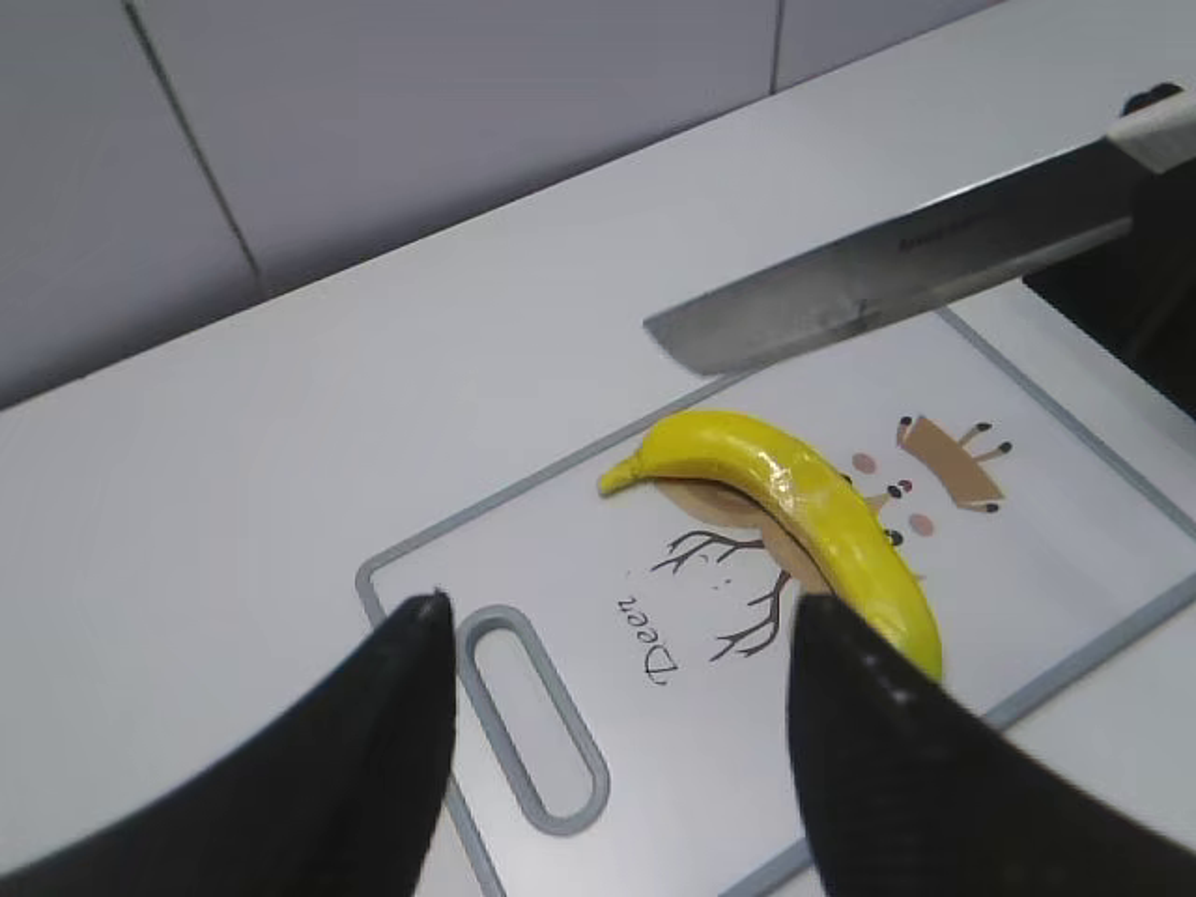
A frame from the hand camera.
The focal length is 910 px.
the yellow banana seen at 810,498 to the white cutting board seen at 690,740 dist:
0.122 metres.
